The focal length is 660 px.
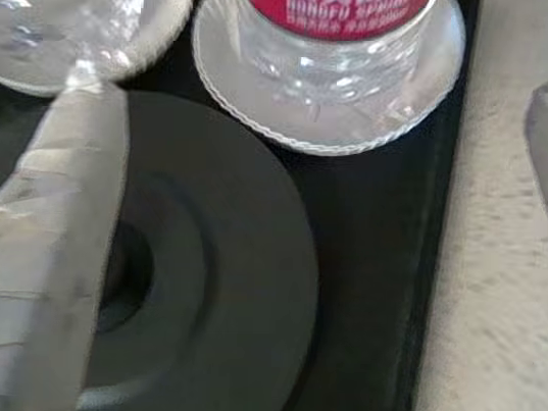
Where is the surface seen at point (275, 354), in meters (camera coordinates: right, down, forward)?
(0.000, 0.043, 0.197)

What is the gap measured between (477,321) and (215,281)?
0.087 meters

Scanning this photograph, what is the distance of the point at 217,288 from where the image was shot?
0.668 feet

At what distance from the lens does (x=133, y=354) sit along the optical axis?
195 mm

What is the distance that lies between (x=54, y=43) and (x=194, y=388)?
127 millimetres

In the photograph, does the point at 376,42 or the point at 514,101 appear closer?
the point at 376,42

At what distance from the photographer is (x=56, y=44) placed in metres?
0.226

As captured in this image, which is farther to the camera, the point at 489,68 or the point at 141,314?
the point at 489,68

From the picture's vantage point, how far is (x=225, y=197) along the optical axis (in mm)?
215

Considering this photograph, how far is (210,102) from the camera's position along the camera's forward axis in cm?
24.0

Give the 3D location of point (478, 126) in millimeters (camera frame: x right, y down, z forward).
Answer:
(78, -30, 249)

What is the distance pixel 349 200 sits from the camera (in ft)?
0.761

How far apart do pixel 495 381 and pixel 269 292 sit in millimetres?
77

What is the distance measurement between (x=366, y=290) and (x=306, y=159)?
0.168 ft

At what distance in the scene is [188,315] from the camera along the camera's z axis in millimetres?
198

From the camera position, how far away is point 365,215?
9.05 inches

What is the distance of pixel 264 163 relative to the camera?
220mm

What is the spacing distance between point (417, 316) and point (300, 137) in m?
0.071

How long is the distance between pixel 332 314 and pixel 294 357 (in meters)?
0.026

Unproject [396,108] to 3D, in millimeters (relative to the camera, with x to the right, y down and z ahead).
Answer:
(43, -34, 229)
